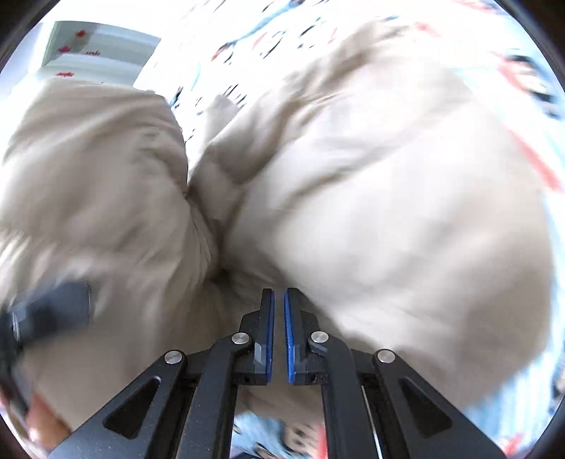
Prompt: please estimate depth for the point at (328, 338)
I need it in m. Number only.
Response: 0.076

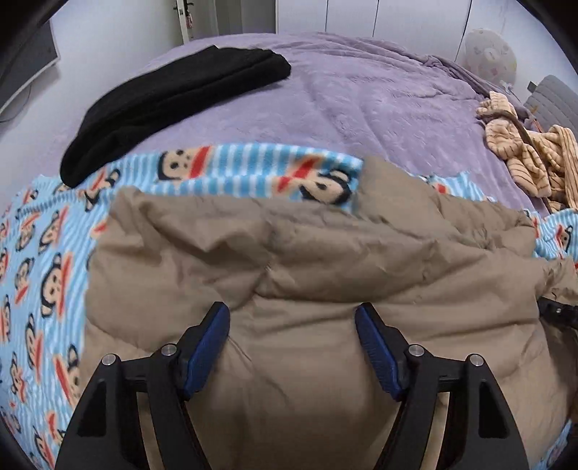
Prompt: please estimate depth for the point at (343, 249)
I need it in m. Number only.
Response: 0.110

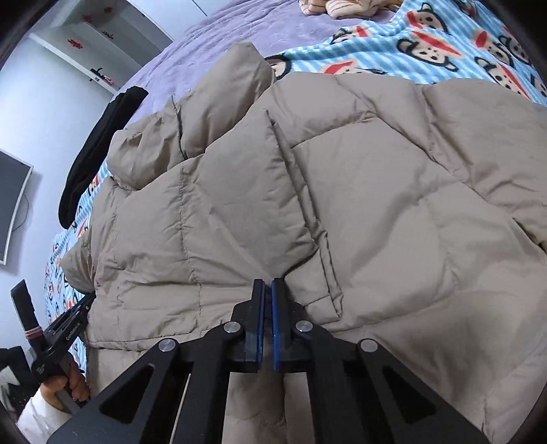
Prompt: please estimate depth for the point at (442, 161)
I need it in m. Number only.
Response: 0.092

